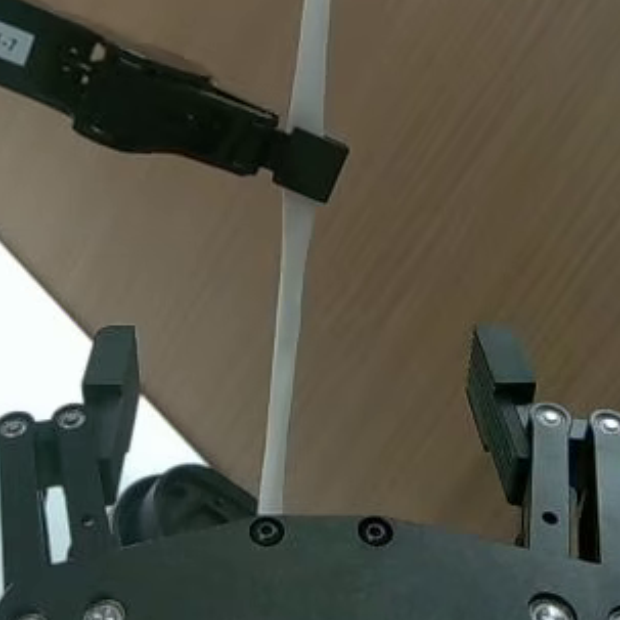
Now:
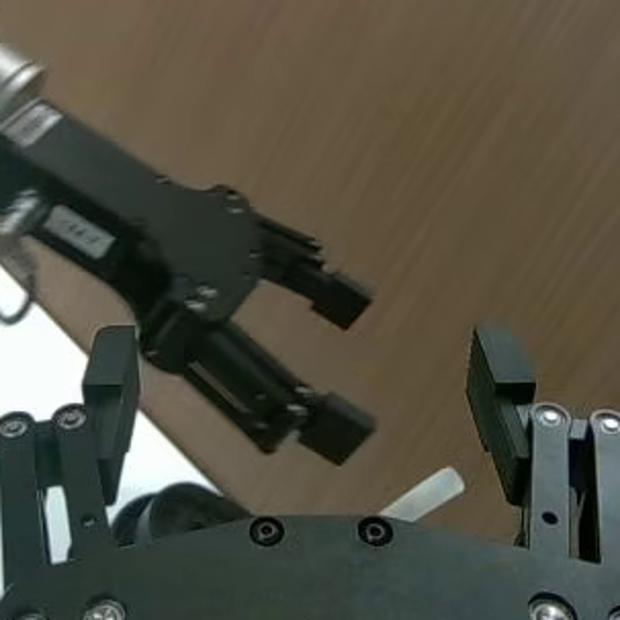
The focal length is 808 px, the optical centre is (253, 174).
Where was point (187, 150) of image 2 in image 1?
hidden
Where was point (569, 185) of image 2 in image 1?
[580, 184]
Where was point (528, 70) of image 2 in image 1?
[541, 69]
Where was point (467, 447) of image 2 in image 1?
[472, 445]
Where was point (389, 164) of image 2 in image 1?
[399, 161]
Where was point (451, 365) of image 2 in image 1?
[457, 362]
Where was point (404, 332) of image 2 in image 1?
[410, 329]
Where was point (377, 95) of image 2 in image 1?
[388, 91]
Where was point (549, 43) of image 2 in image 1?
[563, 43]
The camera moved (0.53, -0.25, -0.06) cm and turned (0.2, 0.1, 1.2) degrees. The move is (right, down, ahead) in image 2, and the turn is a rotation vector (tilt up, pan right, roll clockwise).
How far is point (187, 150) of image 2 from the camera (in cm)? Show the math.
In image 1: hidden, so can't triangulate
Depth by eye: about 58.2 cm
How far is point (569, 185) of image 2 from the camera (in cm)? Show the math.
In image 1: (580, 184)
Lens distortion: small
With the camera's turn undone = (580, 184) rotated by (-0.2, -0.1, -1.2) degrees = (579, 180)
Shift in x = 579 - 569 = 10 px
Pixels from centre = 579 - 253 = 326 px
Depth = (focal length * move right - pixels from centre * move ahead) / shift = (808 * 0.53 - 326 * (-0.06)) / 10 = (428.24 - (-19.56)) / 10 = 447.8 / 10 = 44.8 cm
